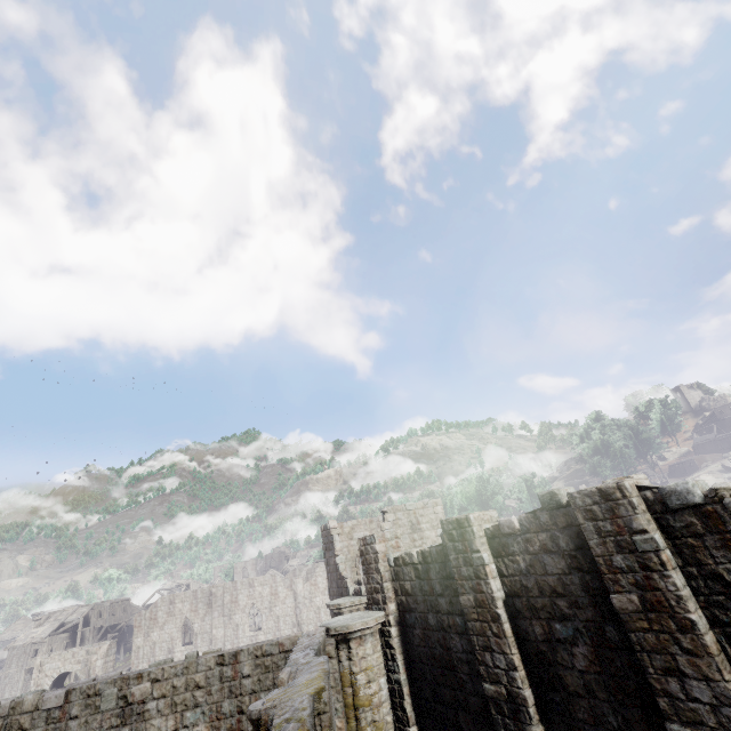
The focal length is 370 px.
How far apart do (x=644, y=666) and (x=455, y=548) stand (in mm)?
4735

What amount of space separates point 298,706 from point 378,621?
672 centimetres

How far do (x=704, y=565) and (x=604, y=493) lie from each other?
72.0 inches

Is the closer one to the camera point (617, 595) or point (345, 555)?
point (617, 595)

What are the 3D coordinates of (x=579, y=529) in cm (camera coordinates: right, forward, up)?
(500, 853, -383)

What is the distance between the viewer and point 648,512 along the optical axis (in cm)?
749

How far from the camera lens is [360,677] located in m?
11.7

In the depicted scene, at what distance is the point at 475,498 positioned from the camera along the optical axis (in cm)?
5959

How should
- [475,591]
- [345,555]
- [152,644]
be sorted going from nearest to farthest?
[475,591] → [345,555] → [152,644]

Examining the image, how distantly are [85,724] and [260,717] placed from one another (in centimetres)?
811

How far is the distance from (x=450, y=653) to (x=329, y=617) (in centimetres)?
3964

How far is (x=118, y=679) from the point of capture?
441 inches

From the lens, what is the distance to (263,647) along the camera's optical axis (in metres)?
11.6

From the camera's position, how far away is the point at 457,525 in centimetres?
1091

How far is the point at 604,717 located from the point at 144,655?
54.5 m

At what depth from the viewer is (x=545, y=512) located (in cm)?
923

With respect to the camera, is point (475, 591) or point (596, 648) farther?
point (475, 591)

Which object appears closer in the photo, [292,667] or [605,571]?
[605,571]

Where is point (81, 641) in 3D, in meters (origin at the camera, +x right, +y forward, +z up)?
(-41.16, 53.00, -40.00)

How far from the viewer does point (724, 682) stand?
240 inches

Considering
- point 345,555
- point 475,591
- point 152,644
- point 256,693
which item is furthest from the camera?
point 152,644

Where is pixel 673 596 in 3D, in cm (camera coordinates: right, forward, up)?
(569, 675, -427)

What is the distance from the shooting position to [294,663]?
8.43m
